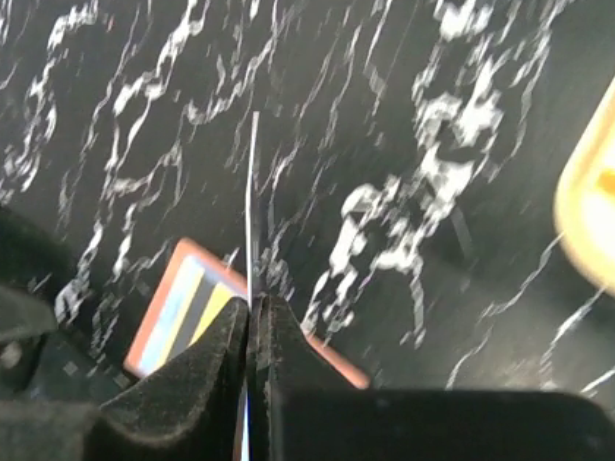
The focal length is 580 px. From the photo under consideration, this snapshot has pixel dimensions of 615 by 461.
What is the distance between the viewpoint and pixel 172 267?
39.0 centimetres

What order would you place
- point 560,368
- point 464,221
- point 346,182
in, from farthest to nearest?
point 346,182 → point 464,221 → point 560,368

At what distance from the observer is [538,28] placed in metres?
0.28

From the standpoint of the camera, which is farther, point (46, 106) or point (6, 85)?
point (6, 85)

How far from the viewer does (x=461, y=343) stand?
0.971ft

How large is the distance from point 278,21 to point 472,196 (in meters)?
0.17

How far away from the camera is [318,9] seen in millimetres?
346

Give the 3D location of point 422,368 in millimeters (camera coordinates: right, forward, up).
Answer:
(61, 306, -73)

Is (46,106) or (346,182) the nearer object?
(346,182)

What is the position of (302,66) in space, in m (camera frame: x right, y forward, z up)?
(-0.003, 0.350, 0.099)

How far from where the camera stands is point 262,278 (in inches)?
14.25

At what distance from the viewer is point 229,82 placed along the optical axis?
38.0 centimetres

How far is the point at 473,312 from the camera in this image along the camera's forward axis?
0.963 feet

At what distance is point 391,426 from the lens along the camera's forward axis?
3.3 centimetres

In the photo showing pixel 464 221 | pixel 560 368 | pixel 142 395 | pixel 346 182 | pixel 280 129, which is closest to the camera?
pixel 142 395

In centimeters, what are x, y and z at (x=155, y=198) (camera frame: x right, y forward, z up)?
(-10.9, 41.1, 2.3)

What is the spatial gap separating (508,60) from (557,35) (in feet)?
0.08

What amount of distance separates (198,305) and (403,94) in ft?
0.60

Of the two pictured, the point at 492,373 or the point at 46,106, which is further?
the point at 46,106

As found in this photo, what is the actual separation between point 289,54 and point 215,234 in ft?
0.41

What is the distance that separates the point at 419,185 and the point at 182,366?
235 millimetres

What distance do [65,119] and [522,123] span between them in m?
0.36

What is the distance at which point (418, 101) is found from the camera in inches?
12.29
